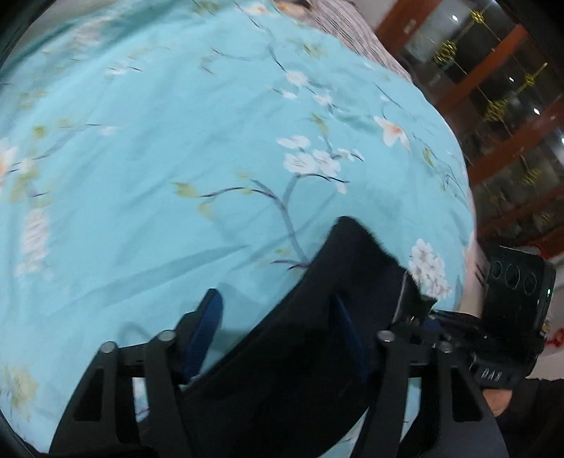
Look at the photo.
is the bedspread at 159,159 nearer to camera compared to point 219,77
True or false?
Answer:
True.
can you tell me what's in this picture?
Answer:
a black gripper reaches over a light blue fabric with a floral print, with some dark cloth between its fingers and a brown and black patterned surface in the top right corner.
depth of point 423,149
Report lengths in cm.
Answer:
About 23.9 cm.
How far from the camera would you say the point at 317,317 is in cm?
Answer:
About 11.0 cm.
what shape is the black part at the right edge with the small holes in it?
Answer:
rounded, like a cylinder
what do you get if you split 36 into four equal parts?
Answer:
each part is 9.
